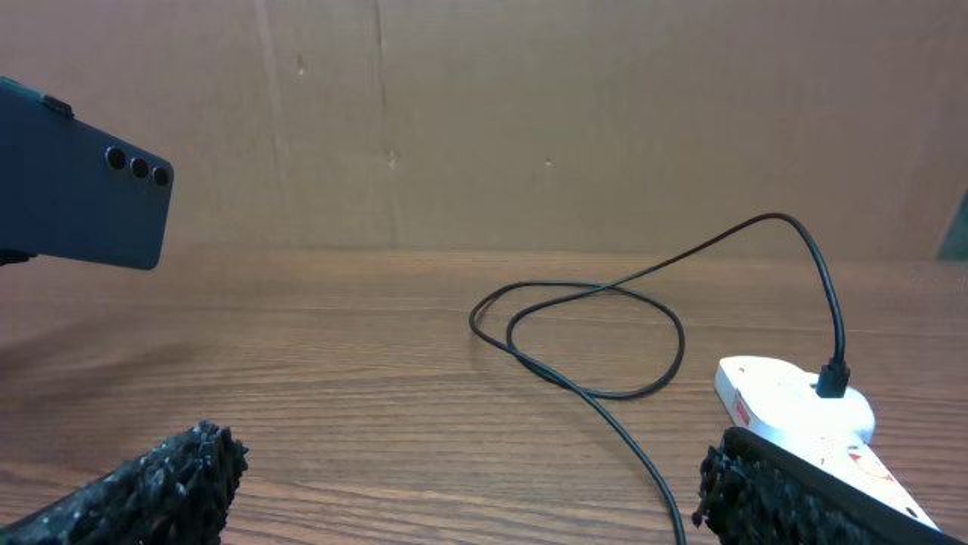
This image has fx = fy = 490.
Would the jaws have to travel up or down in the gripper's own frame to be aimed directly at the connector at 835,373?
down
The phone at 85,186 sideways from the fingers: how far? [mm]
left by 222 mm
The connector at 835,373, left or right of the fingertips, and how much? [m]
right by 0.205 m
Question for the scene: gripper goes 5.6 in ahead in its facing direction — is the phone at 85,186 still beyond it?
yes
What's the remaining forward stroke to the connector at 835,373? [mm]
161 mm
